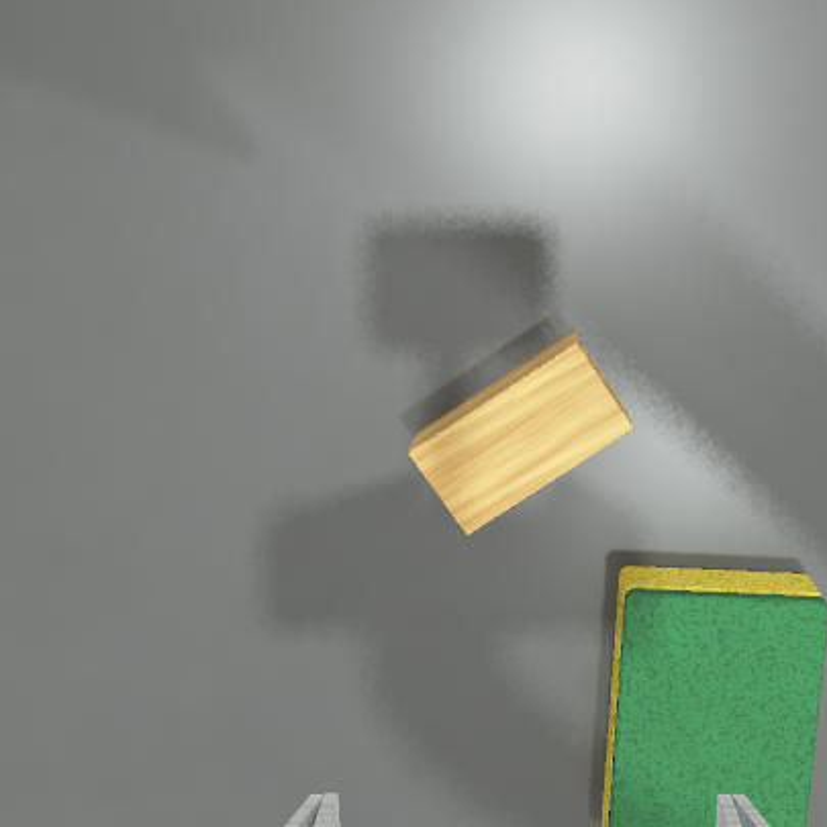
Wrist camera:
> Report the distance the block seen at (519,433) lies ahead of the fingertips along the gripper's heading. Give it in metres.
~0.208 metres
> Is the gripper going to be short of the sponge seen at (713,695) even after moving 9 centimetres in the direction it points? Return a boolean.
true
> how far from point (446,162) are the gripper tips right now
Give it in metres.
~0.249 metres
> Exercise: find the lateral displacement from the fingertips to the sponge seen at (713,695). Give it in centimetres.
right 6.6 centimetres
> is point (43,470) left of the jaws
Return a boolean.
true
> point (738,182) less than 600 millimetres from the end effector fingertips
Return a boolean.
true
